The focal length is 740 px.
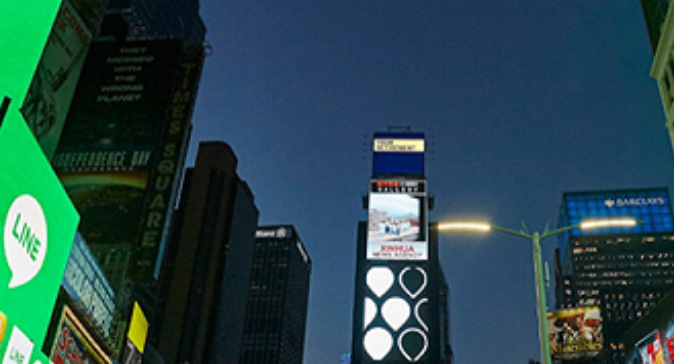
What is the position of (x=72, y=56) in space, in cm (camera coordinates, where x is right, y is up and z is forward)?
(-2115, 1021, 6159)

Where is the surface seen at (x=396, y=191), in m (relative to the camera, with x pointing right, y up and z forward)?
(5.29, -0.78, 64.12)

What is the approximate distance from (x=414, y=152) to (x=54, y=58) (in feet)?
102

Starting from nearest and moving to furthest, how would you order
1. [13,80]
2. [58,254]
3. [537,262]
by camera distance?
[537,262] < [13,80] < [58,254]

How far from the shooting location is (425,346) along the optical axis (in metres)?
56.5

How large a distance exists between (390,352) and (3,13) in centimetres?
3980

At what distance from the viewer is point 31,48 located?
24.9m

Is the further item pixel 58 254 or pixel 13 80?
pixel 58 254

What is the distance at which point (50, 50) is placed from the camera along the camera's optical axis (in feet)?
179

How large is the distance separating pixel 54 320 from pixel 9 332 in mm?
14512

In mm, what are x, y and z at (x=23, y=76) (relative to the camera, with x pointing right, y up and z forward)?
(-10299, 3511, 25407)

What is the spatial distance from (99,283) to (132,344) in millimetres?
16900

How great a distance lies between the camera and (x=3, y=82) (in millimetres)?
25611

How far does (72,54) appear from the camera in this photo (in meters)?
61.6

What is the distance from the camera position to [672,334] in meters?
75.4

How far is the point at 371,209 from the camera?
62.5 m

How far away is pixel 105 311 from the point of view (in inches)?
1942

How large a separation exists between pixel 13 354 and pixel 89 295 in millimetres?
19827

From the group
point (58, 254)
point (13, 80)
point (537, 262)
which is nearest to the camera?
point (537, 262)

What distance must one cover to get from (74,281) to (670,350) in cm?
5992

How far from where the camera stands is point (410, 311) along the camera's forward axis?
58049mm
